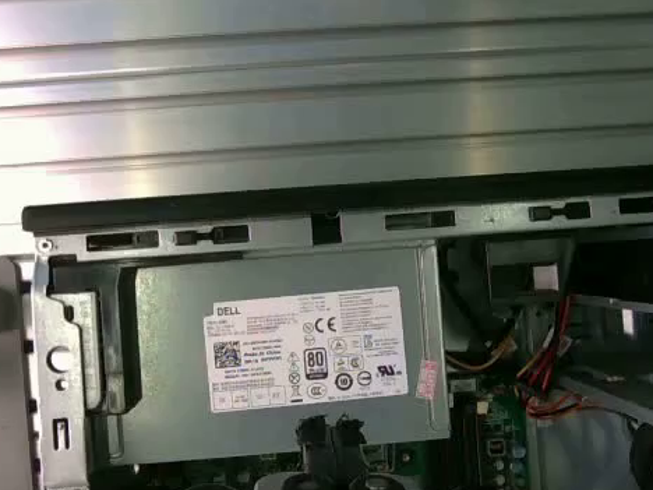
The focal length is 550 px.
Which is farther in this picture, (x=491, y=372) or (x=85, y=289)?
(x=491, y=372)

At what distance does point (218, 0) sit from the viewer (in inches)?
14.66

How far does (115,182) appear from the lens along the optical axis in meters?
0.363

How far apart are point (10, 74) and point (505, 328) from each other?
0.356m

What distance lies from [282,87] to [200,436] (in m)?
0.245

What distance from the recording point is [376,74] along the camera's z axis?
0.381 meters

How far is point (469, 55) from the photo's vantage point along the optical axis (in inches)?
15.24

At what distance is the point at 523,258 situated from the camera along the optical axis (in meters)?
0.228

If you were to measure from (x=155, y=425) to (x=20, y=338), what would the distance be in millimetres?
195

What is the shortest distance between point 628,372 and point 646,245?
10.2 centimetres

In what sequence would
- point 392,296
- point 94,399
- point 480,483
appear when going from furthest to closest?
1. point 480,483
2. point 392,296
3. point 94,399

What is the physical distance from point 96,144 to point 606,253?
317 millimetres

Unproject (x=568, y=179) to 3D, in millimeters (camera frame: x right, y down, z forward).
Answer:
(93, -25, 219)

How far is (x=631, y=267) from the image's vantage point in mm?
279

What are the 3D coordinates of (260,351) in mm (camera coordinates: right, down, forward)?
(-26, 41, 213)

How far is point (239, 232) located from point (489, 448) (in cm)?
24.6

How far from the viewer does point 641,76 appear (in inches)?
15.69

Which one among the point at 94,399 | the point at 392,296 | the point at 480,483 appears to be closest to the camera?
the point at 94,399

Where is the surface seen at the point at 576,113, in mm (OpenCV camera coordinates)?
(174, -91, 393)

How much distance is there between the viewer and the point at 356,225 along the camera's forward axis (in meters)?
0.209

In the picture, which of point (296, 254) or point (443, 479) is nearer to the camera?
point (296, 254)

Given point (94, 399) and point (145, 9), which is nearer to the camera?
point (94, 399)

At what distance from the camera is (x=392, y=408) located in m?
0.218
